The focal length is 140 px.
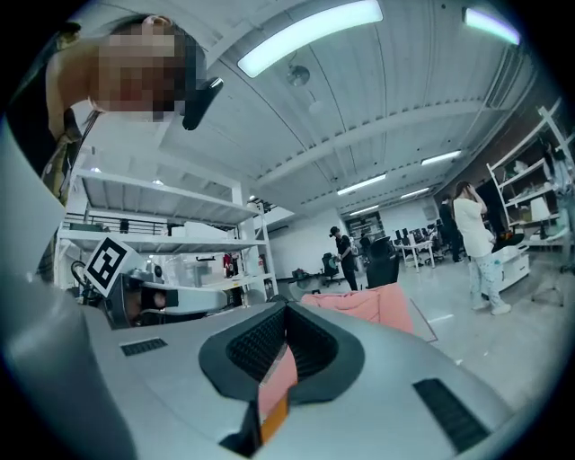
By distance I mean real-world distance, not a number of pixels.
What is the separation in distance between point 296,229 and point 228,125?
13.530 ft

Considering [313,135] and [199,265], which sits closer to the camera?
[199,265]

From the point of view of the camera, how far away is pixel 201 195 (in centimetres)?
114.4

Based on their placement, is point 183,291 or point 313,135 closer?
point 183,291

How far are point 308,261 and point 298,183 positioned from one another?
2.88m

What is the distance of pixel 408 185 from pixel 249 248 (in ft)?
18.96

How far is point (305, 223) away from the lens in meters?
5.06

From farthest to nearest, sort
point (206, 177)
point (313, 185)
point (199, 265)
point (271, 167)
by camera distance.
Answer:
point (313, 185) > point (271, 167) > point (206, 177) > point (199, 265)

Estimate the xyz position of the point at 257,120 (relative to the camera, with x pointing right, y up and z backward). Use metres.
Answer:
(-0.398, 1.483, -1.445)

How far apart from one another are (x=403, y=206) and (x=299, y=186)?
13.718ft

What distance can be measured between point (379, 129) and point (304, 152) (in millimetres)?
1293

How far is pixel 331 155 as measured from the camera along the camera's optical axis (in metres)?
2.35

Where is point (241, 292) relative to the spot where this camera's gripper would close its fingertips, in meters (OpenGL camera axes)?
(-0.543, -0.636, -1.376)

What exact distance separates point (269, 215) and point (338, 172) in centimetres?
276.8

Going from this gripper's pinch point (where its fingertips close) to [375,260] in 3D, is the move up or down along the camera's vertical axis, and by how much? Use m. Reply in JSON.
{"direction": "down", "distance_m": 0.140}

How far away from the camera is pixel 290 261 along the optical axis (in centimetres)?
517.9

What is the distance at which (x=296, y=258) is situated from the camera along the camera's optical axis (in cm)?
508.9

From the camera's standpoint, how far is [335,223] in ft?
15.23

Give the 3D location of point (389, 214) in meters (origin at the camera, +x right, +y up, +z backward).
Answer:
(3.860, 0.757, -4.420)

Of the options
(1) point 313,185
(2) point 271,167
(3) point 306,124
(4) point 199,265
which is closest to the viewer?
(4) point 199,265

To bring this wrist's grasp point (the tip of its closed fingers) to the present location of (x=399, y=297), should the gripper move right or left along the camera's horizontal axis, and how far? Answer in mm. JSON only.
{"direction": "right", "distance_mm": 589}

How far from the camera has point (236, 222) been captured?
1979mm

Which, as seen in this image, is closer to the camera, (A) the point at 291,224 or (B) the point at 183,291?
(B) the point at 183,291

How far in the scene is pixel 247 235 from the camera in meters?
2.09

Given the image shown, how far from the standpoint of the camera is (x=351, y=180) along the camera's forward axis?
3.37 m

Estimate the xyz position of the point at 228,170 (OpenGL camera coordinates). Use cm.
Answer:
(-103.0, 111.3, -212.0)

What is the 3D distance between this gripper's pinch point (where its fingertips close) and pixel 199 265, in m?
1.15
